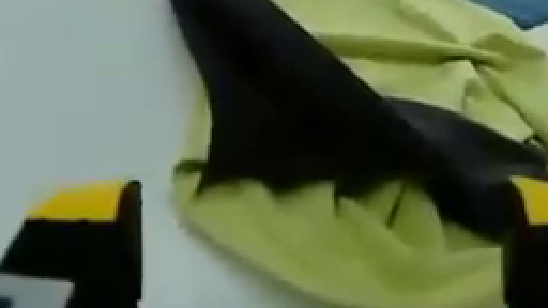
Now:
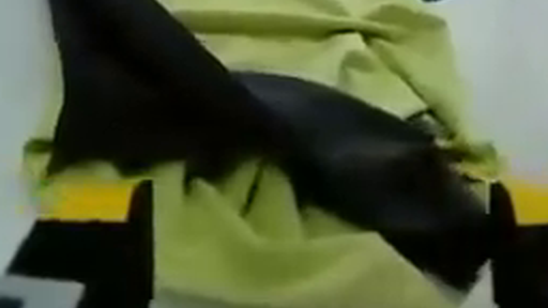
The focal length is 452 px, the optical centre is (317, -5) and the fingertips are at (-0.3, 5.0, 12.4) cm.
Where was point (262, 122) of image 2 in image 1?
[411, 147]
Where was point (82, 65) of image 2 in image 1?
[225, 85]
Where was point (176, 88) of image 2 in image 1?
[318, 111]
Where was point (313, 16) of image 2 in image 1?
[428, 42]
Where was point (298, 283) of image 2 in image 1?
[439, 293]
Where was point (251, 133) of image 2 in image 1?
[397, 156]
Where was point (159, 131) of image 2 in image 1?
[308, 152]
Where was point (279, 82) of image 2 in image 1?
[417, 108]
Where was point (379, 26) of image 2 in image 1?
[486, 54]
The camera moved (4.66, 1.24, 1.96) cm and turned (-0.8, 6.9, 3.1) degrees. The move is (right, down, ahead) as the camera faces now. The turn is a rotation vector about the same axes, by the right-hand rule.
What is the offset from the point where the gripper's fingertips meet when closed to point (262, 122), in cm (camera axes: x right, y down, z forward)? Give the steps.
Match in image 1: (411, 147)
Lens distortion: too large to triangulate
Depth ≈ 18.5 cm
Right of the camera ≈ -2.3 cm
Down from the camera ≈ 5.4 cm
Offset = (right, down, depth) - fingertips = (-2.3, 5.4, 18.5) - (-0.3, 5.0, 12.4) = (-2.0, 0.4, 6.1) cm
Is that point where the fingertips would close? no
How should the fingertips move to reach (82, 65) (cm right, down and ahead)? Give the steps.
Match in image 1: (225, 85)
Lens distortion: too large to triangulate
Depth ≈ 20.5 cm
Right of the camera ≈ -11.9 cm
Down from the camera ≈ 3.6 cm
Offset = (right, down, depth) - fingertips = (-11.9, 3.6, 20.5) - (-0.3, 5.0, 12.4) = (-11.6, -1.4, 8.1) cm
Is that point where the fingertips would close? no
